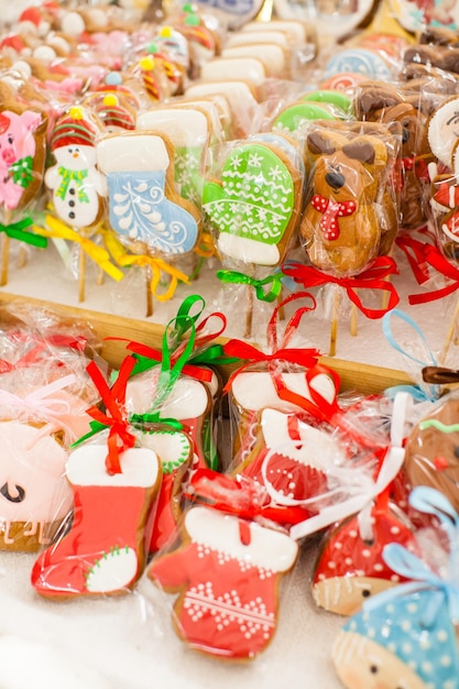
Query: Give me the direct distance from the brown bear cookie at <347, 199> to the decorated christmas cookie at <225, 582>. Report lengths in cm. A rough figure will do.
Result: 26 cm.
Query: From where this photo was taken, how far away is the decorated christmas cookie at <225, 582>, in cm? A rough figure will do.
Result: 60 cm.
Query: Which of the two, point <30, 186> or point <59, 591>, is further from the camera?
Result: Point <30, 186>.
Query: what depth is the red stocking cookie at <101, 525> at
Report lengths in cm. A rough figure will do.
Result: 64 cm.
Query: Which of these is closer to the viewer: point <15, 305> or the brown bear cookie at <347, 199>?
Result: The brown bear cookie at <347, 199>.
Query: How much distance separates the camera from point <343, 479>, in cm? A rough figure will do.
Result: 62 cm.
